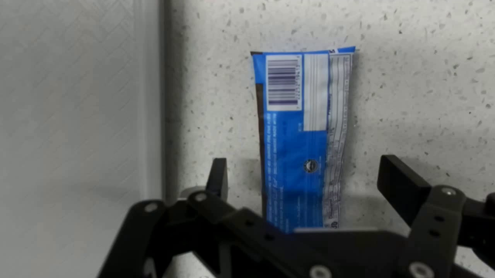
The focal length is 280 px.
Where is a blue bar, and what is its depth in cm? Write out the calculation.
Position in the image: (296, 150)
Endpoints: (259, 142), (346, 137)
Span in the image = √((346 - 259)² + (142 - 137)²) = 87 px
Physical span ≈ 4.9 cm
Distance = focal length · physical span / span in the image = 280 · 4.9 / 87 = 15.8 cm
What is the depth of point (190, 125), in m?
0.175
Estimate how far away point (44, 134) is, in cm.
17.8
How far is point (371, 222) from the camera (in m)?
0.189
